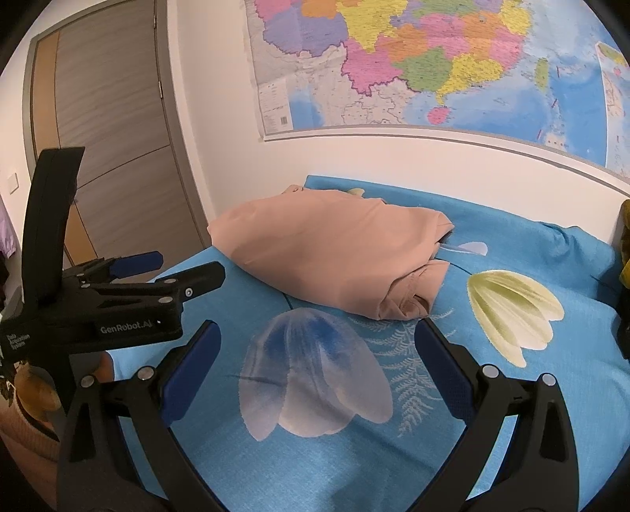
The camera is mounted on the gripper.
far object the folded pink garment located at <331, 252> vs pixel <382, 444>: the folded pink garment located at <331, 252>
pixel <464, 151> depth (from camera): 29 cm
farther of pixel <158, 265> and pixel <442, 256>: pixel <442, 256>
pixel <382, 444> / the folded pink garment located at <331, 252> distance: 19 cm
distance pixel <442, 256> to pixel <501, 143>: 19 cm
